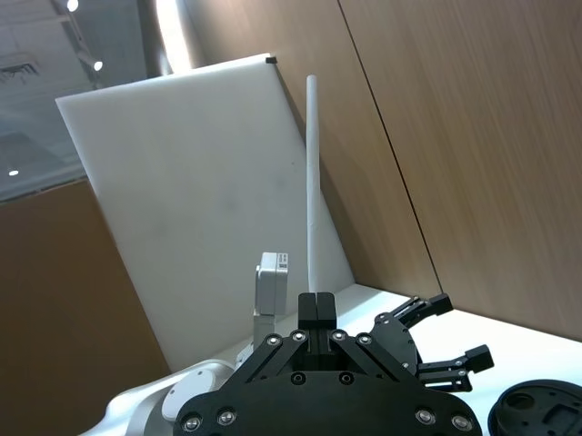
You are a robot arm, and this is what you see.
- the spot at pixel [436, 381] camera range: 29.1 centimetres.
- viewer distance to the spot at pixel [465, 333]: 59.2 centimetres.
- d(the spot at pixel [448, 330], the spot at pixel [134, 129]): 77.3 centimetres.
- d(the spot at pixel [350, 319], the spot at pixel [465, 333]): 26.6 centimetres.
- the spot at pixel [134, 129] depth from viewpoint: 81.2 centimetres.
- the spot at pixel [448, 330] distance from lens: 61.8 centimetres.
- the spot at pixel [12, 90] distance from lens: 243.0 centimetres.
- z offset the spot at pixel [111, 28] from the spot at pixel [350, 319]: 183.4 centimetres.
